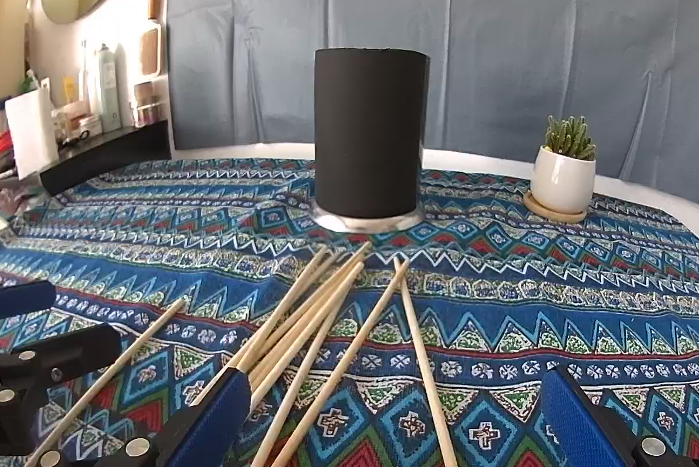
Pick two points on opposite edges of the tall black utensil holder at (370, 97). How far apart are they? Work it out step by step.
Actual size ≈ 9.6 cm
Edges: (316, 139), (422, 141)
Apparent size = sqrt((422 - 316)^2 + (141 - 139)^2) = 106 px
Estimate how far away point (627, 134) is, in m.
0.512
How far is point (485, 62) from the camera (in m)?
0.507
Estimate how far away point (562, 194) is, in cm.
37.4
